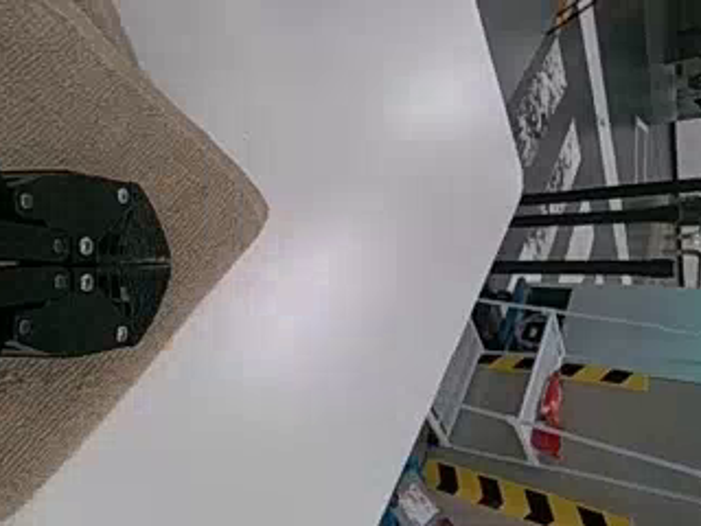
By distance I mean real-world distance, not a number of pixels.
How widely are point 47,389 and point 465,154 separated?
0.500 meters

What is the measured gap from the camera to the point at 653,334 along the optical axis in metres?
2.174

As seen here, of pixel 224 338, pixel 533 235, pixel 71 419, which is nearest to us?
pixel 71 419

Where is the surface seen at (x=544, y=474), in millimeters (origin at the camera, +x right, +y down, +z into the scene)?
(762, 834, 1903)

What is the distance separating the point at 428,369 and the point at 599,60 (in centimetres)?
561.5

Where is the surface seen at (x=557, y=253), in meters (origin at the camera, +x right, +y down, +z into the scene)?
(1.645, -0.079, 3.858)

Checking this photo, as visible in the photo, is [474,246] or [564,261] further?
[564,261]

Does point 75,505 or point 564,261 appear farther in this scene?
point 564,261

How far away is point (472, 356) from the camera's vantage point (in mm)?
2325

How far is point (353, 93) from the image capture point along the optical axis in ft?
1.309

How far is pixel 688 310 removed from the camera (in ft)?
7.347

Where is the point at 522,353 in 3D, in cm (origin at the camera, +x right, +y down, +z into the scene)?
(83.7, 44.4, 236.0)

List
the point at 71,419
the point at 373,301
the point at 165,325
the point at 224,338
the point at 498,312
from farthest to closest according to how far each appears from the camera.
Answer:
1. the point at 498,312
2. the point at 373,301
3. the point at 224,338
4. the point at 165,325
5. the point at 71,419

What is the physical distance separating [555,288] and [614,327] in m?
0.434

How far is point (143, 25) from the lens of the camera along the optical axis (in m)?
0.251

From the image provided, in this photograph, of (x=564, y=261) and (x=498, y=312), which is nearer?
(x=564, y=261)

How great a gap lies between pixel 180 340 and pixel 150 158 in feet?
0.375

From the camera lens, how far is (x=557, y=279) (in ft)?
9.945

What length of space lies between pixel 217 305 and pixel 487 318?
8.097 feet

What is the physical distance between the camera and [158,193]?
20.7cm

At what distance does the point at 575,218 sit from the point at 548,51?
202.8 centimetres

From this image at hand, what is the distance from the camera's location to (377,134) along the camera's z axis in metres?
0.427

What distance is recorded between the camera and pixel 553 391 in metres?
1.917
